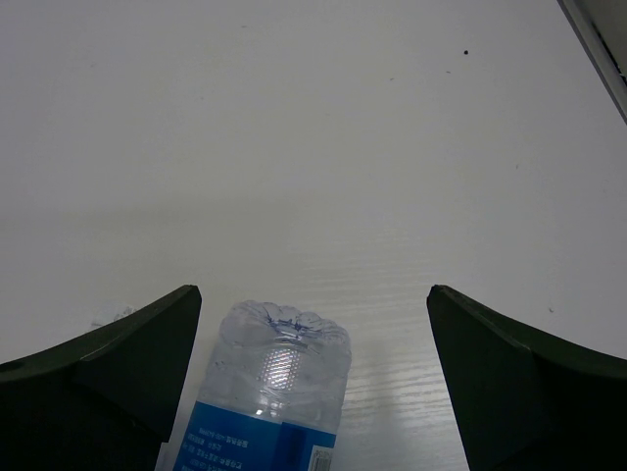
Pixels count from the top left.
The left/right gap between the gripper fingers and the blue label measures 3.2 cm left.
In this image, the depth of the bottle seen at 266,414 is roughly 14.3 cm.
For alignment with the bottle seen at 266,414, the direction of travel is left.
